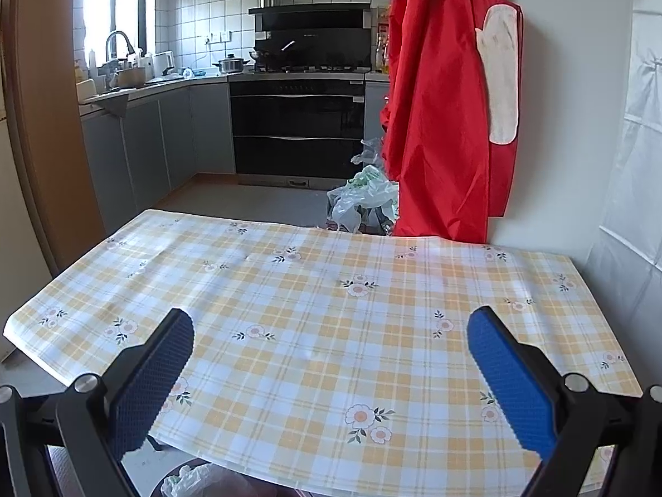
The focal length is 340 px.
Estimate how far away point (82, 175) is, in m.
1.21
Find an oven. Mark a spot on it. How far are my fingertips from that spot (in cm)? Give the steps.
Where the fingertips would meet: pixel (334, 311), depth ≈ 12.9 cm
Oven: pixel (298, 126), depth ≈ 216.6 cm
Ahead = object depth - fingertip depth = 216.6 - 12.9 = 203.7 cm
Right of the fingertips ≈ -21.7 cm
Down from the fingertips ≈ -61.3 cm
Straight-line distance = √(ahead² + right² + down²) = √(203.7² + (-21.7)² + (-61.3)²) = 213.8 cm
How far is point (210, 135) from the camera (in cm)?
227.2
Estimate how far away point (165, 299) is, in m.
0.59
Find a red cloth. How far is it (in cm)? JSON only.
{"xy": [453, 177], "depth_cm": 70.0}
